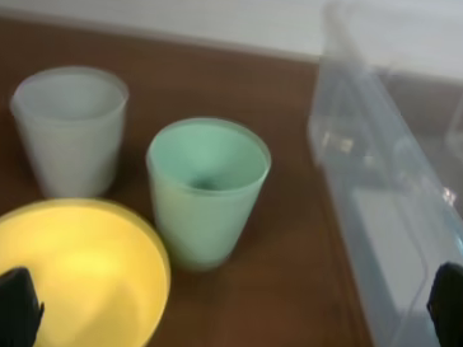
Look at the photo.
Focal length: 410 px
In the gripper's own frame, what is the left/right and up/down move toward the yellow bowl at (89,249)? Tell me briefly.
You'd move 3.9in to the left and 4.4in down.
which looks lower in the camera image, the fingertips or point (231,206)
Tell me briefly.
In the camera image, the fingertips appear lower than point (231,206).
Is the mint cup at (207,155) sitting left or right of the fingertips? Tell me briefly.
Left, judging by the image.
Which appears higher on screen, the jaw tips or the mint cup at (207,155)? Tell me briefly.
In the camera image, the mint cup at (207,155) appears higher than the jaw tips.
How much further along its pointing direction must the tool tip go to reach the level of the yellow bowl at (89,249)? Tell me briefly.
Close to 5.7in.
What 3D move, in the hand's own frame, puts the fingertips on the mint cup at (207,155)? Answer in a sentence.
The gripper should go 0.9in to the left, 2.9in down and 8.0in forward.
